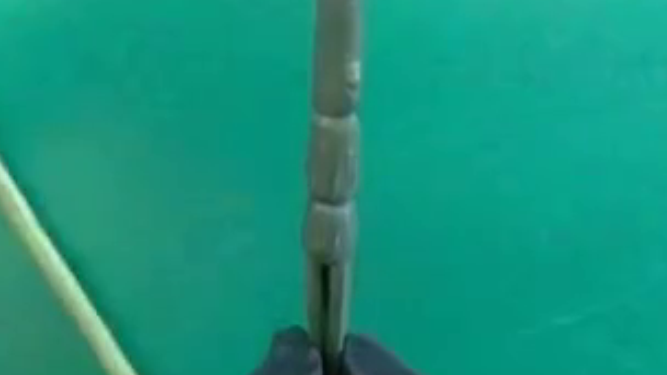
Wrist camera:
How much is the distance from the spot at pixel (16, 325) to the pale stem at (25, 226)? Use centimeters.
2.4 centimeters
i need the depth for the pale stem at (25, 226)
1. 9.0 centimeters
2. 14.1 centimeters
2
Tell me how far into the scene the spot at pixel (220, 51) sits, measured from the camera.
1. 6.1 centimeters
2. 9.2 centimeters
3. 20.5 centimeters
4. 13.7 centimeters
4
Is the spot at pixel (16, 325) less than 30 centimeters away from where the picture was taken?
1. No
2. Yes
2
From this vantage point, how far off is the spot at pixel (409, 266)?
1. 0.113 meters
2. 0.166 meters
2
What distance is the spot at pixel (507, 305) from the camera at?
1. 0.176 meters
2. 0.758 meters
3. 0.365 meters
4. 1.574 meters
1
